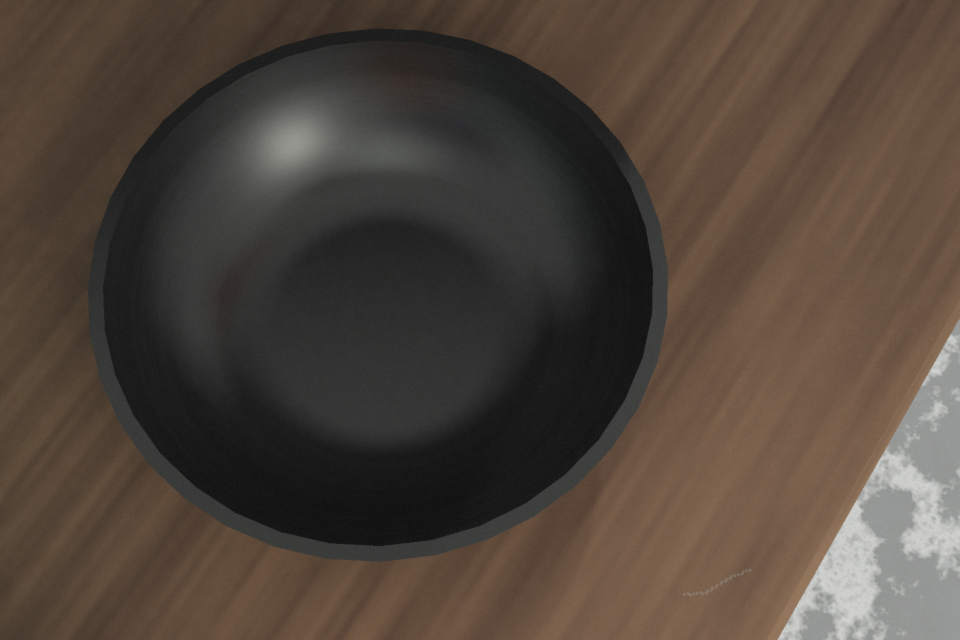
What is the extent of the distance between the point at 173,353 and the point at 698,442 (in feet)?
0.363

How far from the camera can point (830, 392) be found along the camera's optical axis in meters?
0.364

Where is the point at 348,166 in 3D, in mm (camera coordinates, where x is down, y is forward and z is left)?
(-34, 377, 29)

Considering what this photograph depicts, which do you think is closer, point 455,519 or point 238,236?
point 455,519

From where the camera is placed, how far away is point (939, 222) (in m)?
0.379

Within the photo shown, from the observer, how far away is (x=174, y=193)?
36.1 cm

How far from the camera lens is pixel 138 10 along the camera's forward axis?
401 millimetres

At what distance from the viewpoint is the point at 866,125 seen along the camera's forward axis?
38.8cm

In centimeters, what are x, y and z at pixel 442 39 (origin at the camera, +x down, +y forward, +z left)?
(-5.9, 36.4, 0.8)

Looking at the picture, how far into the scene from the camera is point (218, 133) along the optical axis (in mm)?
365

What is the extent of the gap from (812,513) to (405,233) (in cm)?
10.5

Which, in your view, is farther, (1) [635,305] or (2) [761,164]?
(2) [761,164]

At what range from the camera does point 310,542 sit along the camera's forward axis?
12.72 inches

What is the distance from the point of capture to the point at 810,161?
0.385 meters

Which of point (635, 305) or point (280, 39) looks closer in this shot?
point (635, 305)

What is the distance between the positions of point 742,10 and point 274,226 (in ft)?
0.395

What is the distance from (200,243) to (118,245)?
0.071 feet
